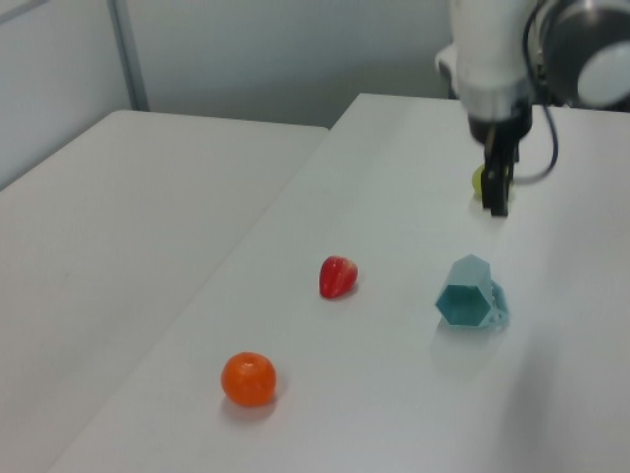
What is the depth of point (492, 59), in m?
0.786
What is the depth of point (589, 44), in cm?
69.2
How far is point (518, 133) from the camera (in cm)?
88.9
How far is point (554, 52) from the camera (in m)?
0.720
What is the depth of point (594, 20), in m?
0.695
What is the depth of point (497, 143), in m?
0.898
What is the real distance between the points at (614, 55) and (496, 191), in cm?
25.3
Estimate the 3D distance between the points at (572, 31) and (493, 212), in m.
0.305
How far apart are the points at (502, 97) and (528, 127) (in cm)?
8.5
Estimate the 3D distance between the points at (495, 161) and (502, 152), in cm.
1.4
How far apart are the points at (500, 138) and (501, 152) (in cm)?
2.3
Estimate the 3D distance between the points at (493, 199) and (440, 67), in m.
0.173
